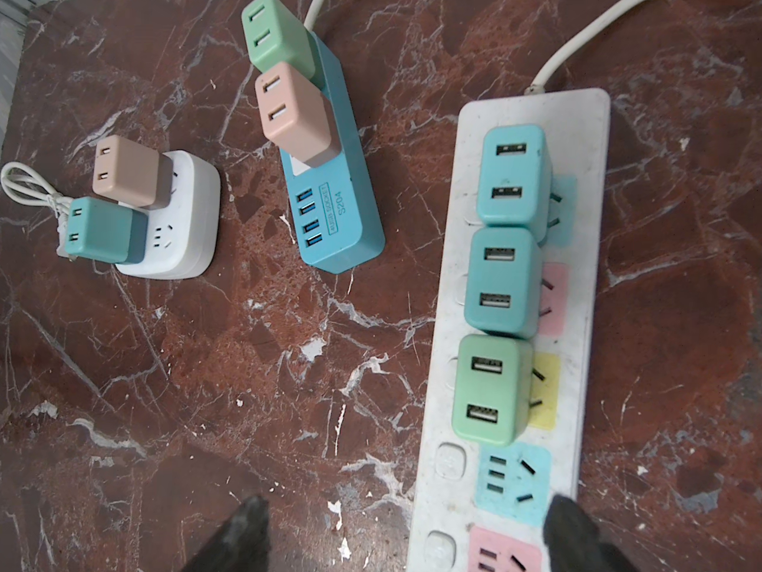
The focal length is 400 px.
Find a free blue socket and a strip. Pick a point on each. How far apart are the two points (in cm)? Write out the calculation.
Free blue socket: pixel (513, 476), depth ~ 19.5 cm
Strip: pixel (583, 273), depth ~ 19.4 cm
Offset in the image plane ~ 9.8 cm
Depth offset = 19.5 - 19.4 = 0.1 cm
Total distance = sqrt(offset in the image plane**2 + depth offset**2) = sqrt(9.8**2 + 0.1**2) = 9.8 cm
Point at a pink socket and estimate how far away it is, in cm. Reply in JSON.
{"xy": [503, 570], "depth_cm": 19.2}
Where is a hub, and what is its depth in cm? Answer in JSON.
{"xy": [182, 217], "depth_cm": 32.2}
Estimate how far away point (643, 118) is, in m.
0.22
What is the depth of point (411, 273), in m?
0.27
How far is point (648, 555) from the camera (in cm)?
19.4
